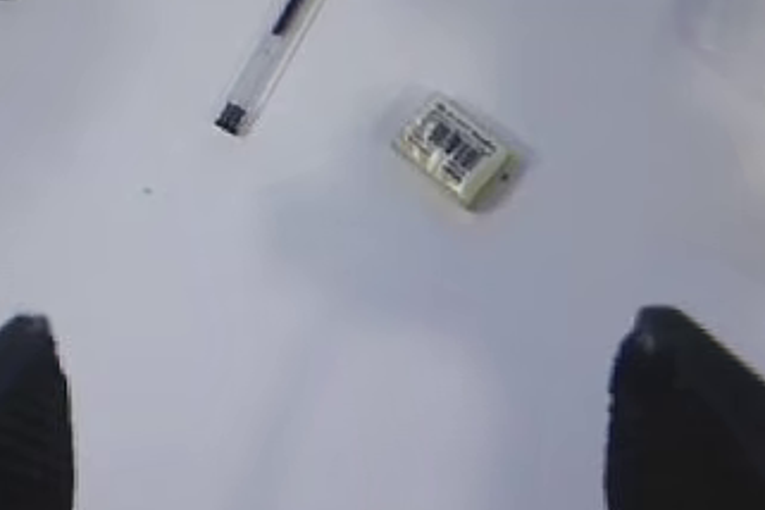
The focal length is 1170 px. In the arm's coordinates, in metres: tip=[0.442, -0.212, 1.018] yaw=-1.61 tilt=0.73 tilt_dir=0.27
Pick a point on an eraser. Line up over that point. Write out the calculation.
Eraser: pixel (456, 148)
Where the gripper would land: (529, 384)
Offset right in the image ≈ -0.018 m
Offset up in the image ≈ 0.070 m
Image right, in the arm's axes = (cos(yaw), sin(yaw)) = (cos(-1.61), sin(-1.61)) = (-0.039, -0.999)
Image up, in the arm's axes = (-sin(yaw), cos(yaw)) = (0.999, -0.039)
Move = offset right × image right + offset up × image up = -0.018 × (-0.039, -0.999) + 0.070 × (0.999, -0.039) = (0.071, 0.015) m
Target = tip + move = (0.442, -0.212) + (0.071, 0.015) = (0.513, -0.197) m
Distance to move = √(0.071² + 0.015²) = 0.073 m
Lined up already (within 0.02 m)? 0.073 ≥ 0.02, so no
